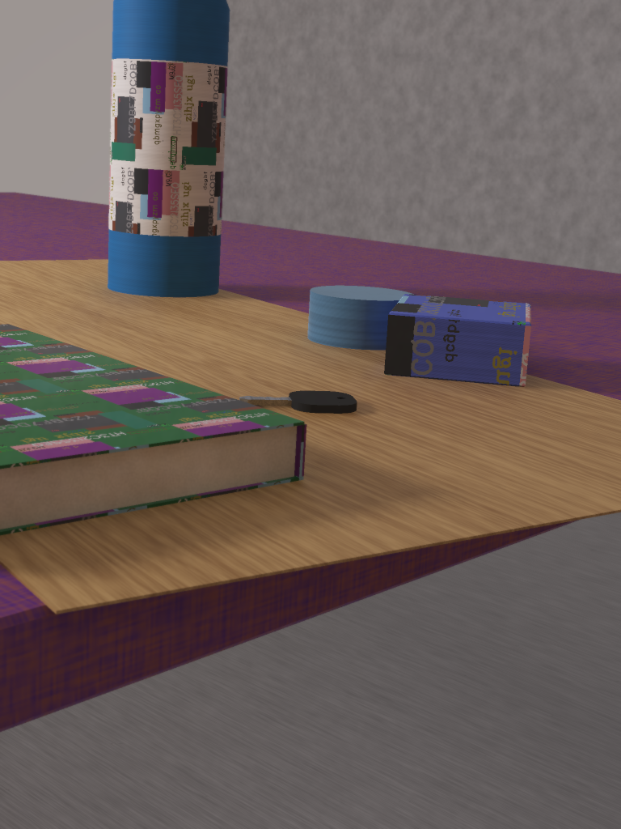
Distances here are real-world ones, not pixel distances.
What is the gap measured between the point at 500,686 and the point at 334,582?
1.65 meters

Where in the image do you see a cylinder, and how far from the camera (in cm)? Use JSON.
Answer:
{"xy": [351, 316], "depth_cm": 65.8}

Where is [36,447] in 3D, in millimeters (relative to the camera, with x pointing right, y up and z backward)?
(-79, -9, -357)

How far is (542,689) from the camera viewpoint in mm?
1951

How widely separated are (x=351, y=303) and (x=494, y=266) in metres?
0.50

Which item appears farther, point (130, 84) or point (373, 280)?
point (373, 280)

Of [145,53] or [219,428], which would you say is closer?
[219,428]

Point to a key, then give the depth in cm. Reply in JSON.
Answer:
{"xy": [310, 401], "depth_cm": 51.3}

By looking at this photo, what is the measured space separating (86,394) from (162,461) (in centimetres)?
6.6

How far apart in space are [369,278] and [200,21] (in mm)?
278

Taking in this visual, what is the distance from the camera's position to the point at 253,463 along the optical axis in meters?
0.40

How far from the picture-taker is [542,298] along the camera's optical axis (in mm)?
927

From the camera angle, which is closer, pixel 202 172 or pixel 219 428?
pixel 219 428

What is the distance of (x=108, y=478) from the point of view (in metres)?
0.36

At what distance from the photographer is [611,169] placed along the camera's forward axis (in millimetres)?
4163

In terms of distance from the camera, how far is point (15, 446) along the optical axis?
0.36 m

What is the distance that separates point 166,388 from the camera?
444 mm

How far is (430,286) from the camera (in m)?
0.96

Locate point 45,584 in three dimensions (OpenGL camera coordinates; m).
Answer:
(-0.066, -0.042, -0.307)
